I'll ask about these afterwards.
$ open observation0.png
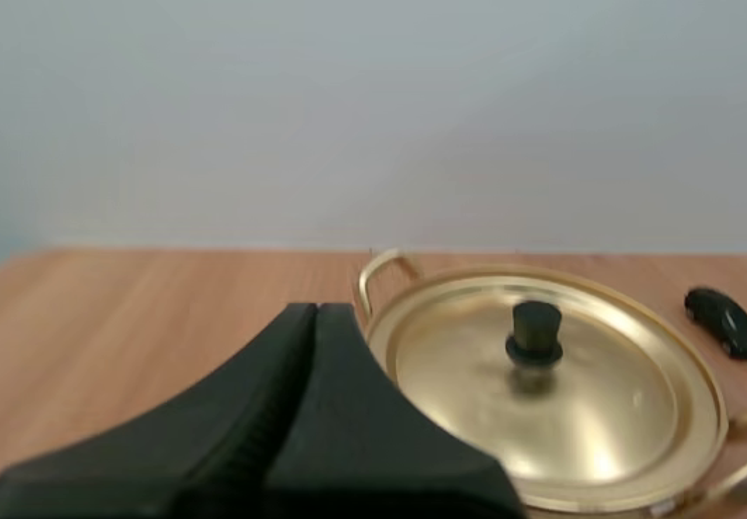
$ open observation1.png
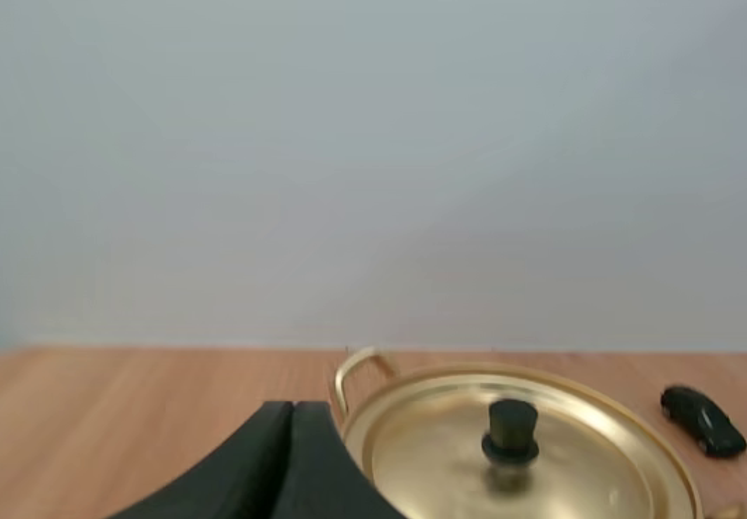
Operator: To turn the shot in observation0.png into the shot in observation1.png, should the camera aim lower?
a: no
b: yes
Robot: a: no
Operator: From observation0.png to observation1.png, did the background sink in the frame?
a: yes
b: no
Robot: a: yes
